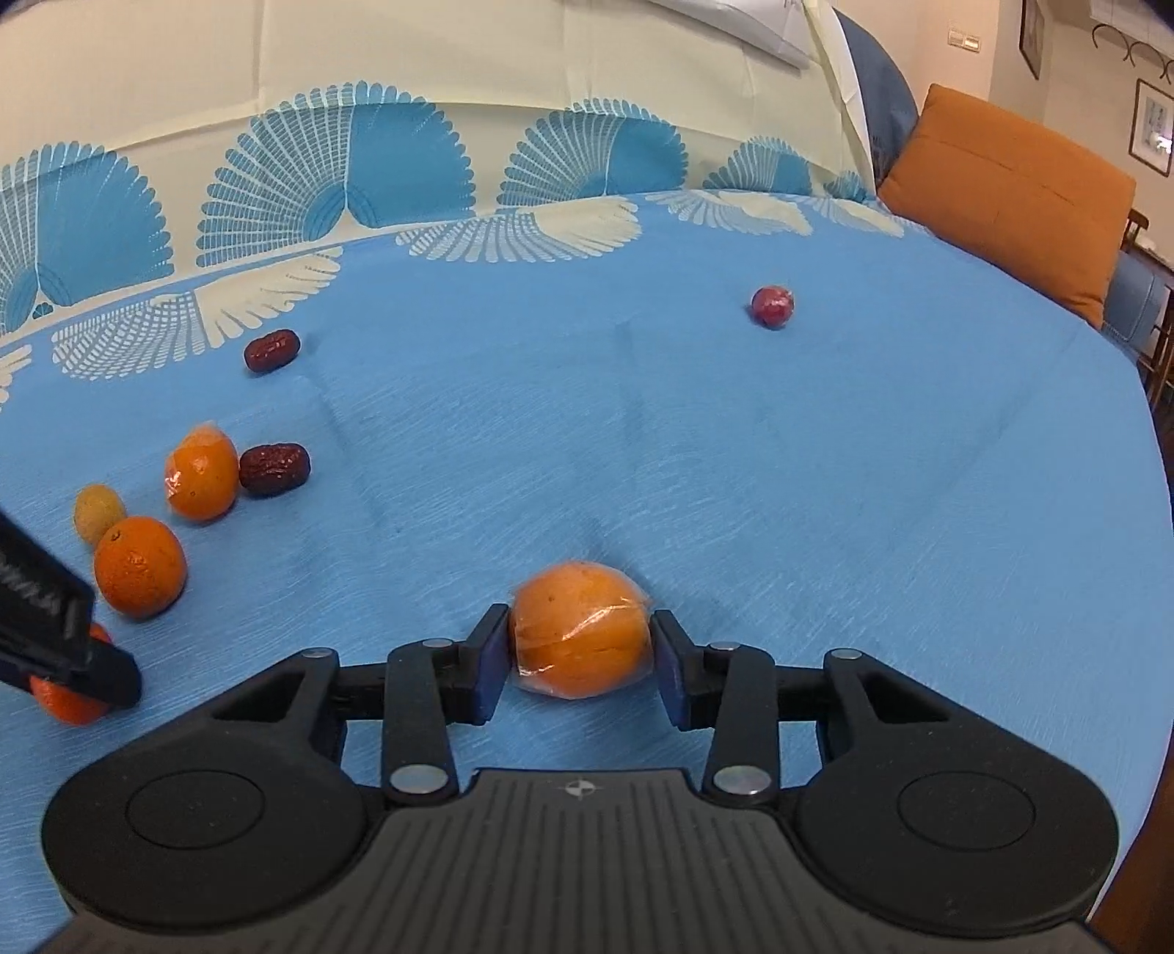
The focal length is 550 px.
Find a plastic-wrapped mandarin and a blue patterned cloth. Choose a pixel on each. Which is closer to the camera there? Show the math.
Plastic-wrapped mandarin: pixel (579, 638), depth ≈ 12.1 cm
Blue patterned cloth: pixel (807, 477), depth ≈ 22.7 cm
Compare the depths: 12.1 < 22.7
Closer to the camera: plastic-wrapped mandarin
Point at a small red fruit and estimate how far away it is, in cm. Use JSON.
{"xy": [771, 306], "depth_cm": 35.5}
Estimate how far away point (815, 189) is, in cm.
76.7
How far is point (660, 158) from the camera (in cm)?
58.5
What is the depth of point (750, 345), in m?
0.325
